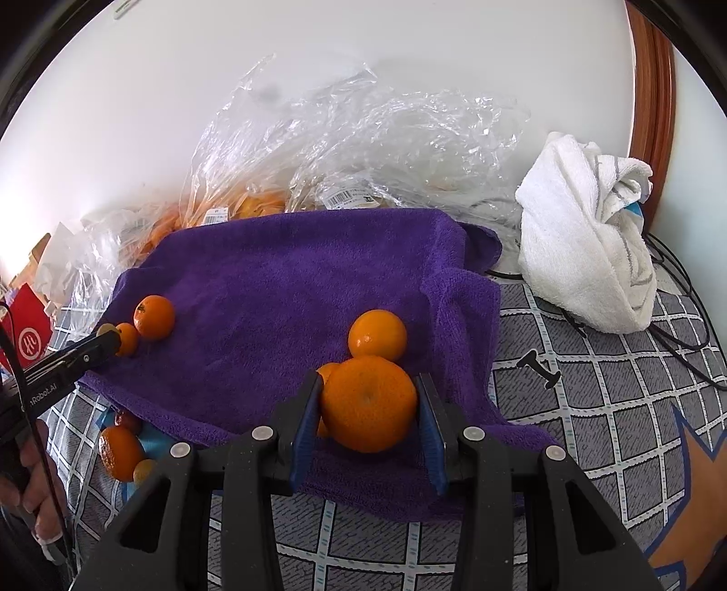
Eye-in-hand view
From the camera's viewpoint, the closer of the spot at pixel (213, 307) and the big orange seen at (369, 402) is the big orange seen at (369, 402).
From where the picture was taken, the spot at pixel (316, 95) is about 27.0 centimeters away.
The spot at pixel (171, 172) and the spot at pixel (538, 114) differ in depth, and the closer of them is the spot at pixel (538, 114).
